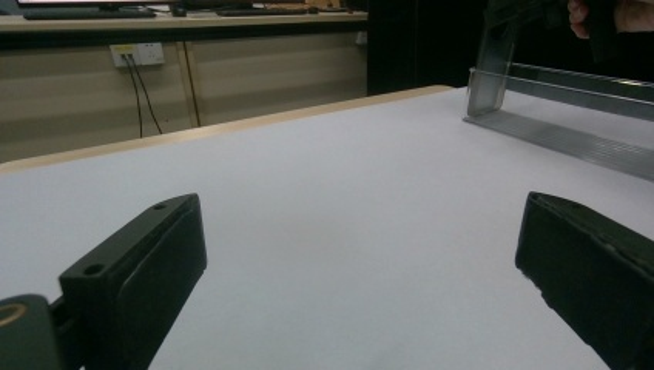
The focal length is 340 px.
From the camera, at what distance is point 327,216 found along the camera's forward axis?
0.280m

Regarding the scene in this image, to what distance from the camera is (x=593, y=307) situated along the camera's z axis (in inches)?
2.77

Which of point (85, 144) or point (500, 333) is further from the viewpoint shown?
point (85, 144)

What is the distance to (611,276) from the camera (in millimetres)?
66

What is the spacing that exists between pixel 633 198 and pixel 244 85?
4.955ft

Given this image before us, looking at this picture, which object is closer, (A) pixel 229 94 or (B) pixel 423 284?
(B) pixel 423 284

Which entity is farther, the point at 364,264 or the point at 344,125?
the point at 344,125

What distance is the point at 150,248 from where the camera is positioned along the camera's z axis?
6.8 cm

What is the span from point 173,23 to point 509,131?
1.028 m

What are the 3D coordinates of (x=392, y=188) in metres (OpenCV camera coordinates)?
(0.062, 0.003, 0.319)

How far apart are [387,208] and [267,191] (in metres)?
0.111

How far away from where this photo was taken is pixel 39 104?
3.782ft

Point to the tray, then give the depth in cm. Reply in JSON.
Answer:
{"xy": [573, 139], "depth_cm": 41.2}

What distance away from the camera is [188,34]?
1.014 meters

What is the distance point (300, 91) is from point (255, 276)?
5.397ft

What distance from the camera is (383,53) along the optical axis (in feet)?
4.786

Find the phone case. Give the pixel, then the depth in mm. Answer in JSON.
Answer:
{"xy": [488, 73], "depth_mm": 452}

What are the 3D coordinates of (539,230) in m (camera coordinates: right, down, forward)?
(0.054, 0.012, 0.086)

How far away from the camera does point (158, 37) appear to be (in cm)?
97.6
